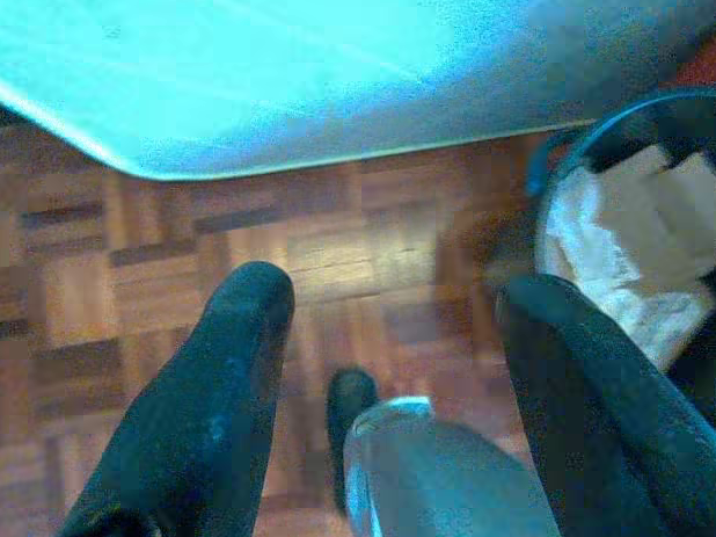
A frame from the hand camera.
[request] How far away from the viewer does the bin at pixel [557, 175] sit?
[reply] 38.3 cm
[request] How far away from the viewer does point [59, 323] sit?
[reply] 64.7 cm
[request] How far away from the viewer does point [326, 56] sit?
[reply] 39.5 cm
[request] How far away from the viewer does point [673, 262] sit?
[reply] 50.9 cm
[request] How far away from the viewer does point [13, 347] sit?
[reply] 64.6 cm
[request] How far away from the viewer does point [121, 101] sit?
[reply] 41.5 cm
